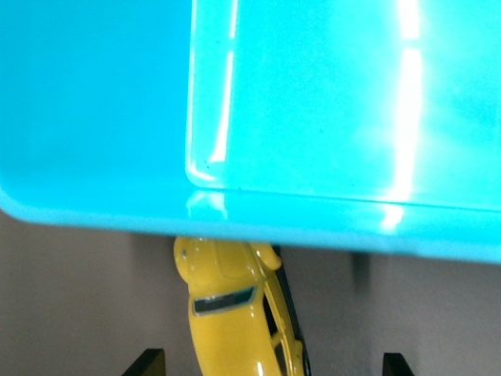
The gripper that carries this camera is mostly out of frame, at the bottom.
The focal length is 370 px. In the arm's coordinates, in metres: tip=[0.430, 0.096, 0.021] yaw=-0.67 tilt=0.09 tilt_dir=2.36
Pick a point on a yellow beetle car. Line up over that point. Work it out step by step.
Yellow beetle car: pixel (249, 344)
Where the gripper would land: (275, 371)
Gap right in the picture ~ -0.011 m
Gap up in the picture ~ 0.013 m
Picture right, in the arm's axes = (cos(yaw), sin(yaw)) = (cos(-0.67), sin(-0.67)) = (0.784, -0.621)
Picture up, in the arm's axes = (-sin(yaw), cos(yaw)) = (0.621, 0.784)
Move = gap right * picture right + gap up * picture up = -0.011 * (0.784, -0.621) + 0.013 * (0.621, 0.784) = (-0.001, 0.017) m
Target = tip + move = (0.430, 0.096) + (-0.001, 0.017) = (0.429, 0.113) m
Distance to move = sqrt((-0.001)**2 + 0.017**2) = 0.017 m
Lined up before the move (within 0.02 m)? 0.017 < 0.02, so yes
